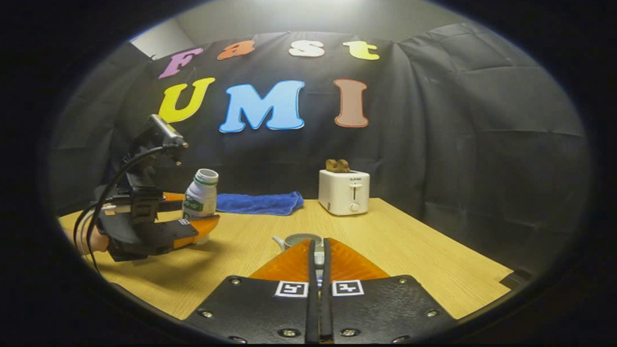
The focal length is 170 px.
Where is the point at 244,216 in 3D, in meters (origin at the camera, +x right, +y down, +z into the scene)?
(-0.211, 0.157, 0.521)

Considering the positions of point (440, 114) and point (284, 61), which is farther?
point (284, 61)

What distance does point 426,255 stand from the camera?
260 mm

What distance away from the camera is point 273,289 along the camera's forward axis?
5.9cm

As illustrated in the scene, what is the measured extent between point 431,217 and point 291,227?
58.5 cm

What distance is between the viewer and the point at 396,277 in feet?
0.201

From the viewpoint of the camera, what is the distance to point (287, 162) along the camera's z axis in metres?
0.742

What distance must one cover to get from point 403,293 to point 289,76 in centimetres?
87.4

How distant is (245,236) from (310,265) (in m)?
0.339

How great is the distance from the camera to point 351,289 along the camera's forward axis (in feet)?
0.189

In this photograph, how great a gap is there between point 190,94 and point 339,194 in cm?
85.0

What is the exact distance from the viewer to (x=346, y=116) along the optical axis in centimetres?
72.7

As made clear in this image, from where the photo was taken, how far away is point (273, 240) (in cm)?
36.4

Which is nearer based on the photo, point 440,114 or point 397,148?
point 440,114

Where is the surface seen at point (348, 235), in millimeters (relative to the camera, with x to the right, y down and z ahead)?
(106, 180, 413)

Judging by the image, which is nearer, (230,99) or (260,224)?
(260,224)

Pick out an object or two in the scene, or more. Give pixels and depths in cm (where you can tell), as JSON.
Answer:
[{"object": "bottle", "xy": [201, 195]}, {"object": "white toaster", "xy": [344, 191], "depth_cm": 53.9}, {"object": "wooden table", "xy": [426, 255], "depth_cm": 25.9}, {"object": "blue towel", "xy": [258, 202], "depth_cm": 59.6}]

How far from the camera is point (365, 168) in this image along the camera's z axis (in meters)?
0.767
